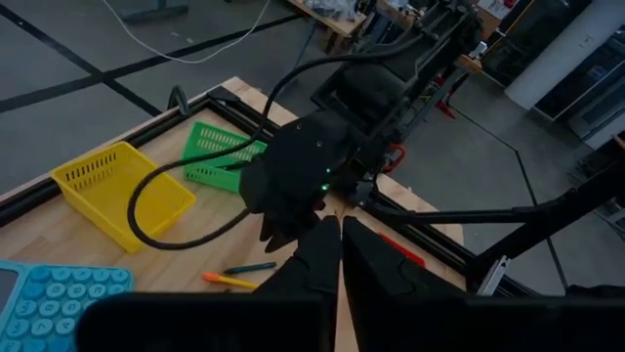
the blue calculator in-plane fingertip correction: Left: 302 mm / down: 179 mm.
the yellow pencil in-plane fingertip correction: Left: 164 mm / down: 235 mm.
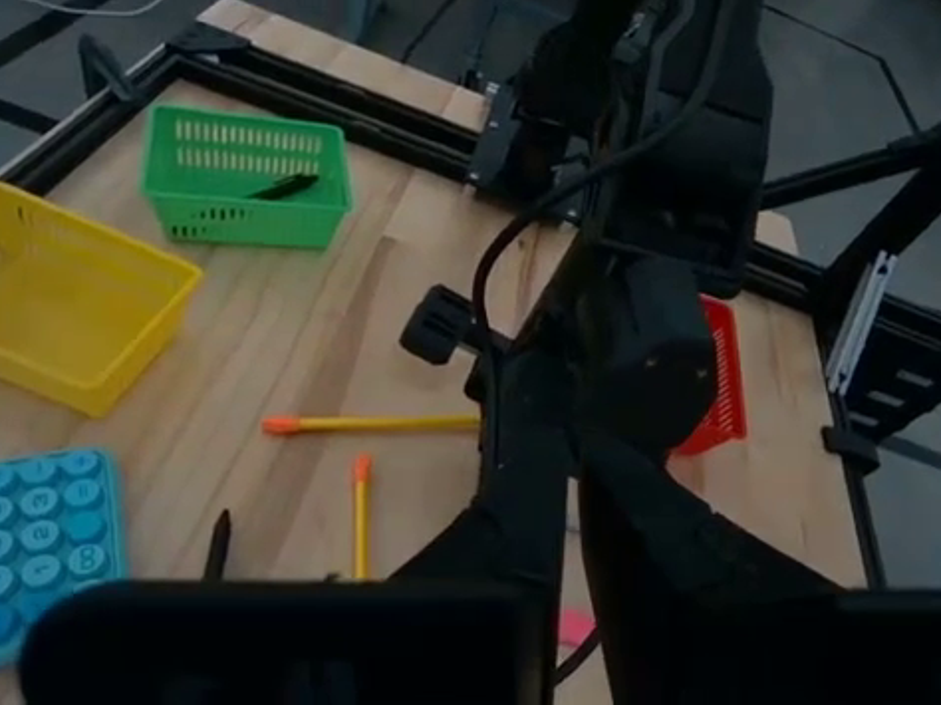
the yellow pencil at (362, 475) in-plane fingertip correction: Left: 119 mm / down: 171 mm.
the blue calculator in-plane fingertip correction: Left: 277 mm / down: 145 mm.
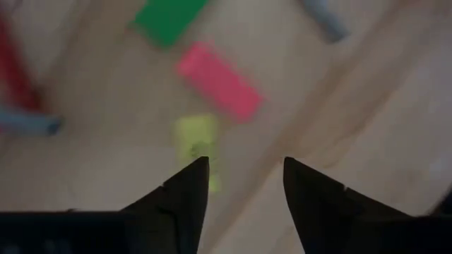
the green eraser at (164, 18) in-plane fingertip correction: Left: 41 mm / up: 68 mm.
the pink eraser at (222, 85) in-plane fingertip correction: Left: 13 mm / up: 34 mm.
